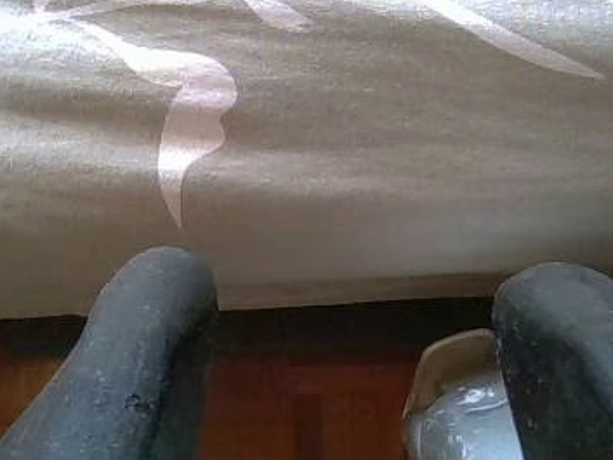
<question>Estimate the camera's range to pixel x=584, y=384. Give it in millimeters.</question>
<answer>Close to 73 mm.</answer>
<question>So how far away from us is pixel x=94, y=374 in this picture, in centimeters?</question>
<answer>That's 6.6 cm.</answer>
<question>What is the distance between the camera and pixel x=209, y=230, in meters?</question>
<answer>About 0.222 m.</answer>
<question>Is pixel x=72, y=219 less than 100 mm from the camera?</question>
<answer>No.</answer>
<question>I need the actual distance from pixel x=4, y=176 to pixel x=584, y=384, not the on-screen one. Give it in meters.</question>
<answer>Around 0.193 m, point to point.</answer>
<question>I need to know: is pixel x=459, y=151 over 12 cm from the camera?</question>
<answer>Yes.</answer>
